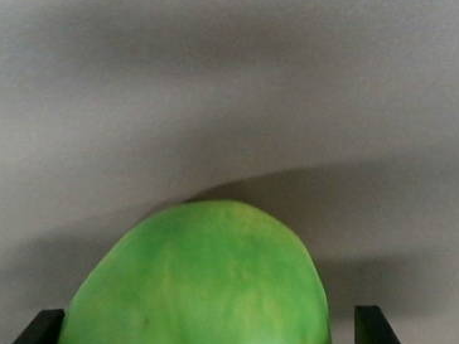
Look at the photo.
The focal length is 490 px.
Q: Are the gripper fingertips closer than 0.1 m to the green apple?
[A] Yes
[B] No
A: A
